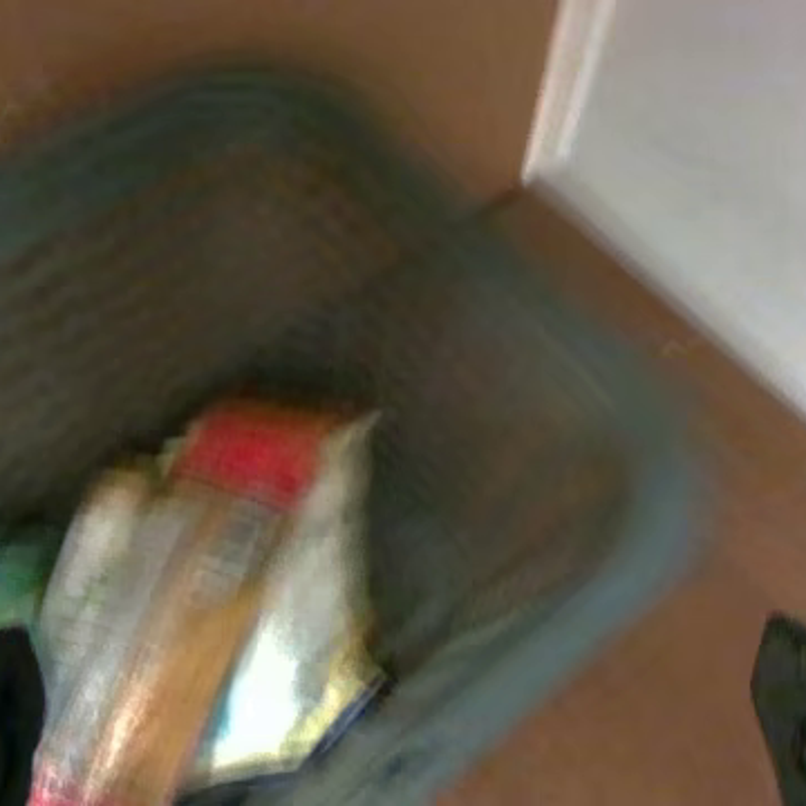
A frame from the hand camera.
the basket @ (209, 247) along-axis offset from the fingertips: 0.317 meters.
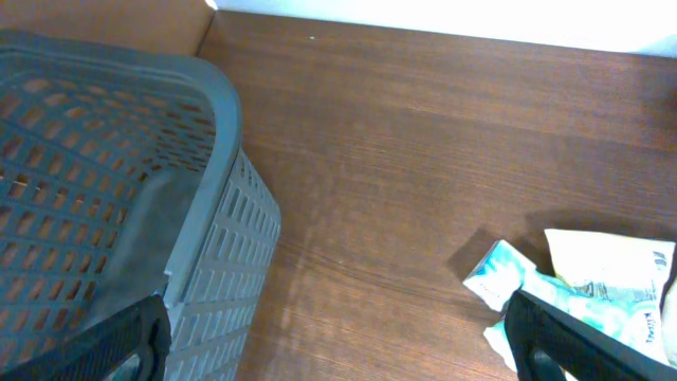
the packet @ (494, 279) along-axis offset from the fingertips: 0.254 meters.
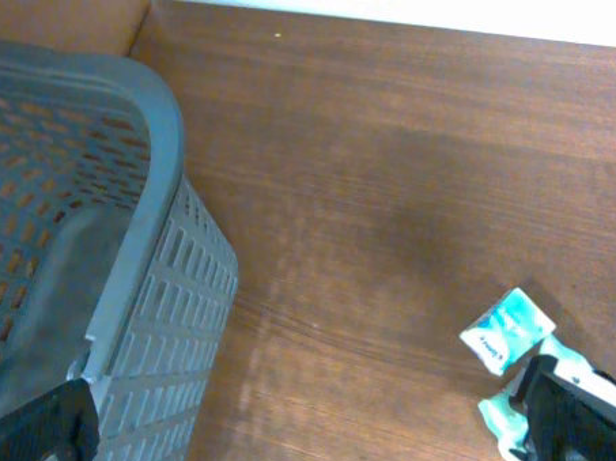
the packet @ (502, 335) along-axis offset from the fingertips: 0.268 meters.
